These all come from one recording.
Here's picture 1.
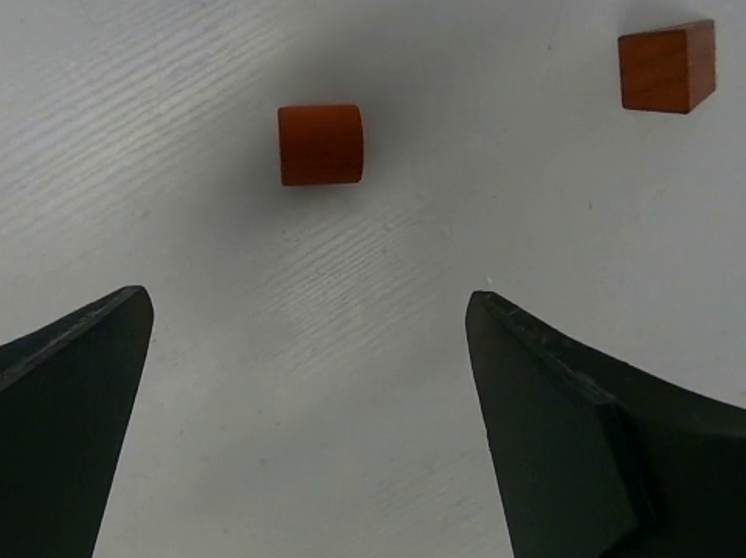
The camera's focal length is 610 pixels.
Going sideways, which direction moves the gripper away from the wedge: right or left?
Left.
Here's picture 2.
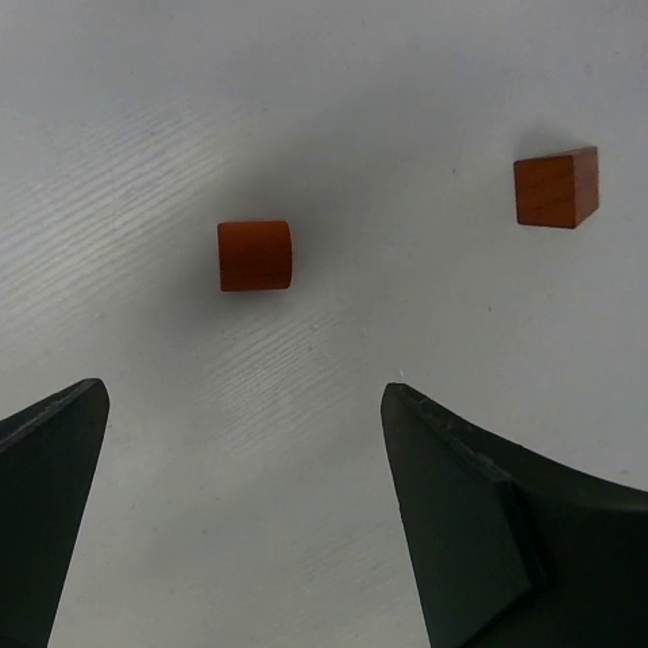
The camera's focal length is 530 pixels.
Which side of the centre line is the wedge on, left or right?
Right.
